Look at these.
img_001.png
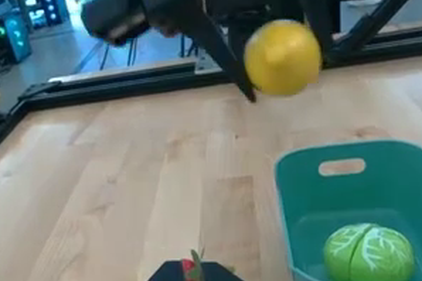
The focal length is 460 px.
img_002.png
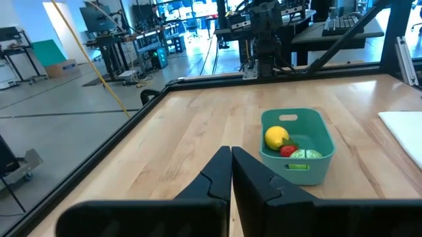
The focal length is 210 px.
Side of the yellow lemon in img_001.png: right.
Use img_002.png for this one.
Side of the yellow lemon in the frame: right.
